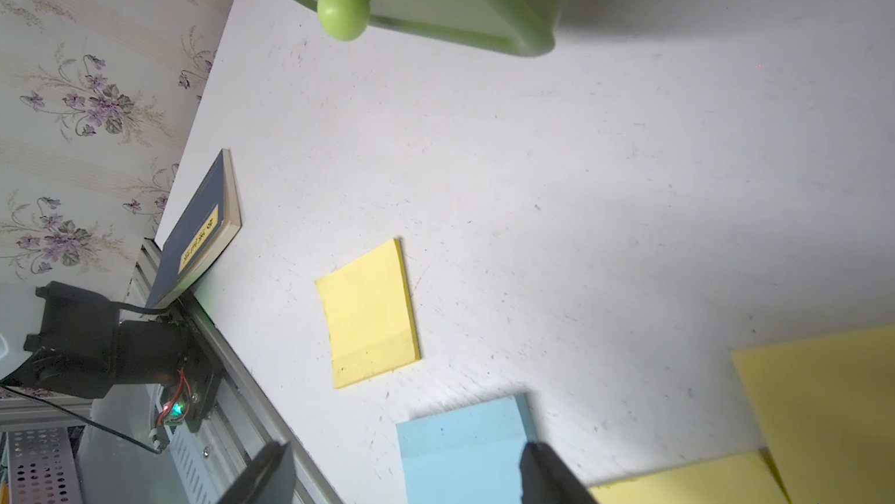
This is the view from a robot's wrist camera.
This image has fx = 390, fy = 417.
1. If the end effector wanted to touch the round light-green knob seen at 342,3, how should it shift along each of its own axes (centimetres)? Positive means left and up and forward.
2.5, 9.8, 13.2
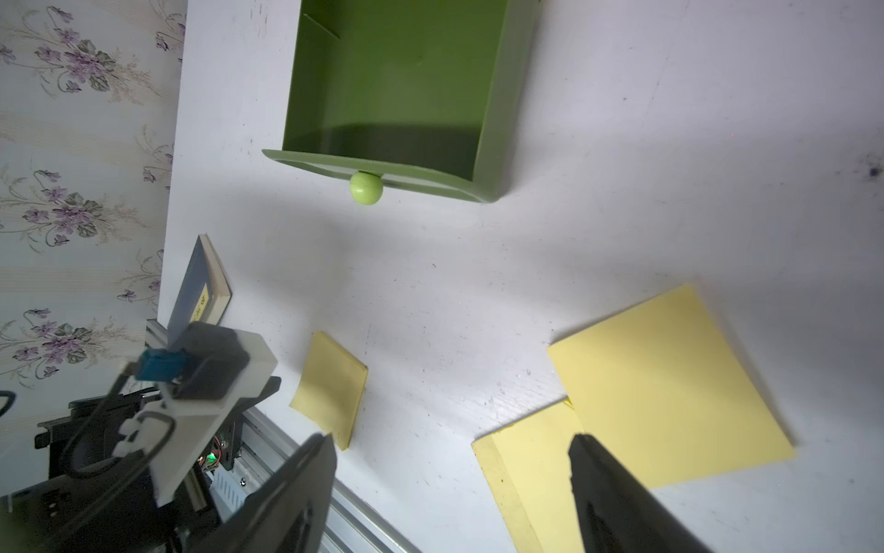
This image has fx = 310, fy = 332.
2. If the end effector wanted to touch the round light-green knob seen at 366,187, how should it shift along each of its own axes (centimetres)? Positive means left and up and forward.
5.6, 4.2, 15.6
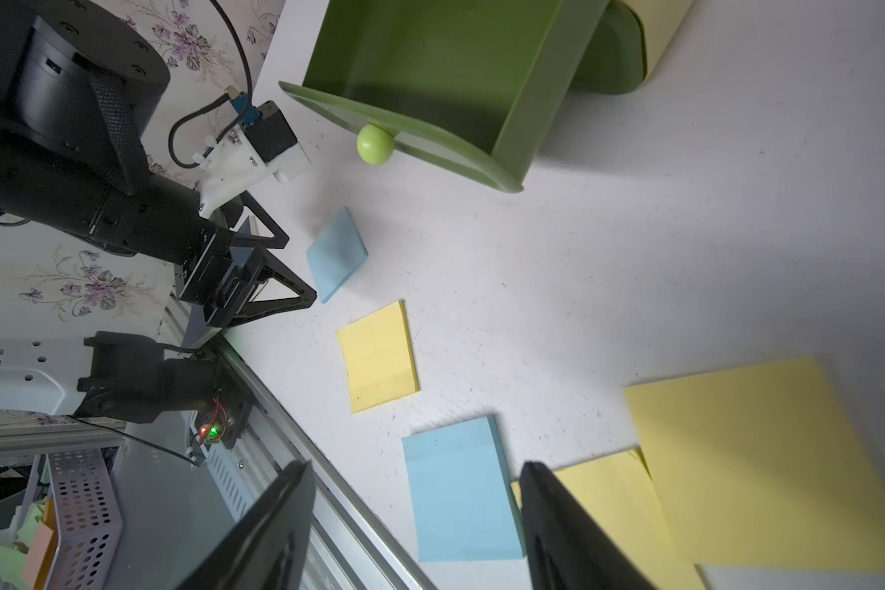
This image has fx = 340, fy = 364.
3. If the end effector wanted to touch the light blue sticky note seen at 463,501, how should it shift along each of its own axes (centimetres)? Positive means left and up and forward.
-3.8, -14.0, 8.6
